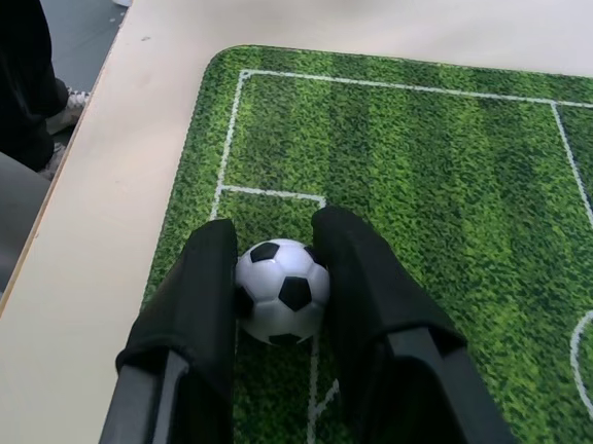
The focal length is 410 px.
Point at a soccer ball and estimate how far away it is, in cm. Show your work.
Location: (282, 285)
Endpoints: (282, 239), (282, 344)
Apparent size = 344 - 239 = 105 px
Actual size: about 2.1 cm
Distance = focal length * actual size / apparent size = 410 * 2.1 / 105 = 8.2 cm
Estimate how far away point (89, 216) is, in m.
0.111
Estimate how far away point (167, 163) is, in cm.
11.9
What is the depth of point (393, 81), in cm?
13.3
